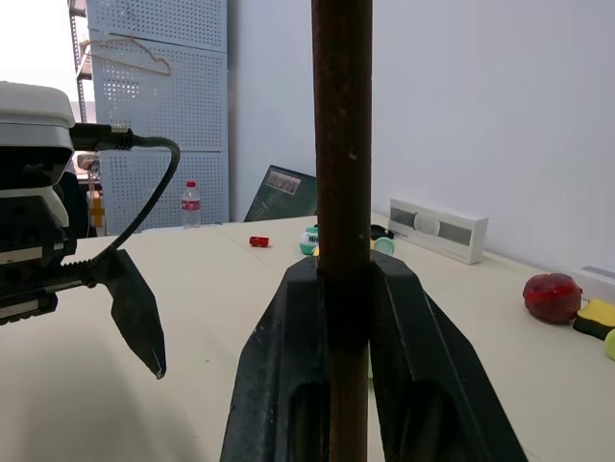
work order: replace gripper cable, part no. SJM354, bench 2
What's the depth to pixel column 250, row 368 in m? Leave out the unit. 0.064
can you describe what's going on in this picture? a dark gripper is holding a brown, upright rod-like object over a pale table, with part of another robot arm off to the left. further back there's a clear bottle with a red cap, a white speaker-like box, a dark red round object and a few other small items. a plain white wall and a perforated panel are behind it all.
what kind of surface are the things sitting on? they're on a pale, cream-coloured tabletop.
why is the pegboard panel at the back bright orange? it isn't orange, the pegboard panel is a light blue-grey.
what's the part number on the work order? it's SJM354
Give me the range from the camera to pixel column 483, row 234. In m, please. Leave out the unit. 0.644
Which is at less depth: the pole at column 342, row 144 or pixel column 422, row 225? pole at column 342, row 144
